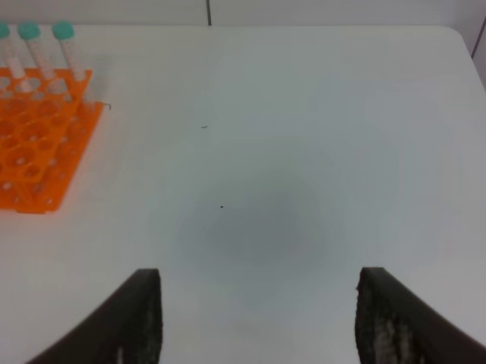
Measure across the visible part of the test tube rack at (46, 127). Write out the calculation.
Actual size ≈ 12.7 cm
Edges: (51, 93), (51, 210)
Size in pixels = 210 − 93 = 117 px
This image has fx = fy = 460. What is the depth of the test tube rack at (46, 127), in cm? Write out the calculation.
Depth = focal length × actual size / size in pixels = 460 × 12.7 / 117 = 49.9 cm
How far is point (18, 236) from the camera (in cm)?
44.2
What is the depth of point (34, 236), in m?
0.441
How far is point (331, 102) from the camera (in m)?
0.565
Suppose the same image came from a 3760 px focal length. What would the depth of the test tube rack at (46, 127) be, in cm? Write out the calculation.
Depth = focal length × actual size / size in pixels = 3760 × 12.7 / 117 = 408.1 cm
